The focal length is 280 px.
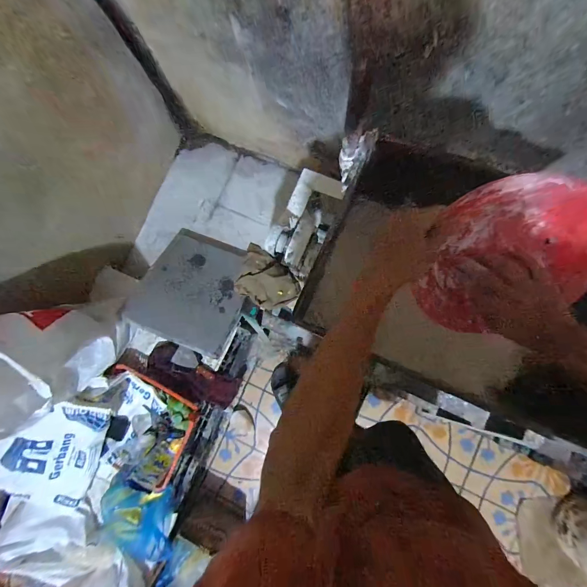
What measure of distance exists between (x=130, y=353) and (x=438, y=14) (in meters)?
1.38

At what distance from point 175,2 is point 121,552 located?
1861 millimetres

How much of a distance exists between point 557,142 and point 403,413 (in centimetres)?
105.6

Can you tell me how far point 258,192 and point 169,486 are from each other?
52.56 inches

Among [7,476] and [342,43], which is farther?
[7,476]

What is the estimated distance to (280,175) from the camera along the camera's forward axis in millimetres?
1391

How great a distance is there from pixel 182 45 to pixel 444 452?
182.0cm

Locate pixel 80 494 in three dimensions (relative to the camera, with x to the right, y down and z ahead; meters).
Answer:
(-0.837, 0.790, 1.093)

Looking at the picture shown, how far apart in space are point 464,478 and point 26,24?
2.14 m

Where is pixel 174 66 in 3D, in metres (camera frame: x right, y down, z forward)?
(-0.442, -0.839, 1.031)

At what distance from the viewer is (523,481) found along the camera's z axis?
1.15m

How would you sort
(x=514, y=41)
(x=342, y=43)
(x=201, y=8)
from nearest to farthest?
1. (x=514, y=41)
2. (x=342, y=43)
3. (x=201, y=8)

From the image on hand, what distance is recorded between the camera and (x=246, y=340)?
1.19 metres

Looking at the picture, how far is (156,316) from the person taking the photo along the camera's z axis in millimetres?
1192

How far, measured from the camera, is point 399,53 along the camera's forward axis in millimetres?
635

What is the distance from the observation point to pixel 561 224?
32.9 centimetres

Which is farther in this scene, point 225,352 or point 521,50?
point 225,352

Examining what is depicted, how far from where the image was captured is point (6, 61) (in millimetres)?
796

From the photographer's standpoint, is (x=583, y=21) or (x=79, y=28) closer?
(x=583, y=21)

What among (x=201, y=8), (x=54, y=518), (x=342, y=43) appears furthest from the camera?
(x=54, y=518)

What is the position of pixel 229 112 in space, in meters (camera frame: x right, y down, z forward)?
(-0.277, -0.781, 1.200)

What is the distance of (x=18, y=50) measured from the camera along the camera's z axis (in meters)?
0.81
